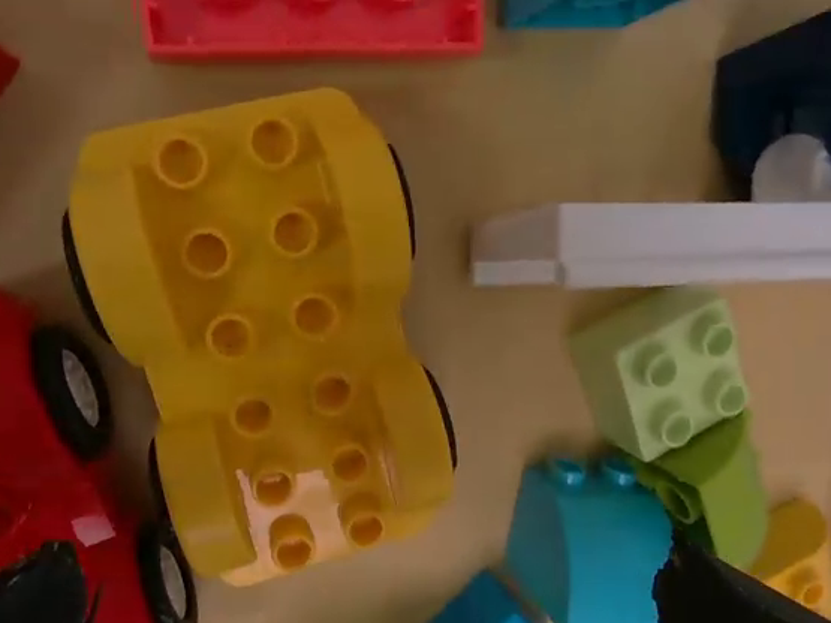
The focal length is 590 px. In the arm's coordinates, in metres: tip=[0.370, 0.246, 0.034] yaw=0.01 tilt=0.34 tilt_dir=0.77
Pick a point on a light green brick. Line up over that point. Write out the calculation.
Light green brick: at (665, 373)
Spot straight below the gripper: (332, 498)
Error right in the image ≈ 0.083 m
Error up in the image ≈ 0.020 m
Image right, in the arm's axes = (cos(yaw), sin(yaw)) = (cos(0.01), sin(0.01)) = (1.000, 0.010)
Image up, in the arm's axes = (-sin(yaw), cos(yaw)) = (-0.010, 1.000)
Move = error right × image right + error up × image up = 0.083 × (1.000, 0.010) + 0.020 × (-0.010, 1.000) = (0.083, 0.021) m
Goal = tip + move = (0.370, 0.246) + (0.083, 0.021) = (0.453, 0.267) m
Length of the move = √(0.083² + 0.021²) = 0.086 m
Lined up already (within 0.02 m)? 0.086 ≥ 0.02, so no
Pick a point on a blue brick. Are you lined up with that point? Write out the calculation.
Blue brick: at (592, 547)
Spot straight below the gripper: (332, 498)
Error right in the image ≈ 0.067 m
Error up in the image ≈ -0.024 m
Image right, in the arm's axes = (cos(yaw), sin(yaw)) = (cos(0.01), sin(0.01)) = (1.000, 0.010)
Image up, in the arm's axes = (-sin(yaw), cos(yaw)) = (-0.010, 1.000)
Move = error right × image right + error up × image up = 0.067 × (1.000, 0.010) + (-0.024) × (-0.010, 1.000) = (0.067, -0.023) m
Goal = tip + move = (0.370, 0.246) + (0.067, -0.023) = (0.437, 0.223) m
Length of the move = √(0.067² + (-0.023)²) = 0.071 m
Lined up (within 0.02 m)? 0.071 ≥ 0.02, so no
